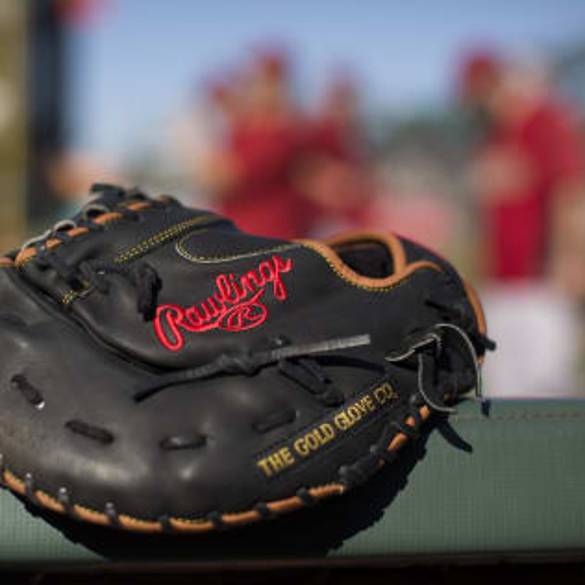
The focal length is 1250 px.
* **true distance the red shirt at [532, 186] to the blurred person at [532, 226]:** 0.17 m.
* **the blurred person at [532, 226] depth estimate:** 4.90 m.
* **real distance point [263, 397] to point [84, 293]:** 0.28 m.
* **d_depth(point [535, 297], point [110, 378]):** 3.34 m.
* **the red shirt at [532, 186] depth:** 4.83 m.
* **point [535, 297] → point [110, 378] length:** 3.63 m.
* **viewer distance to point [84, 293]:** 1.67 m.
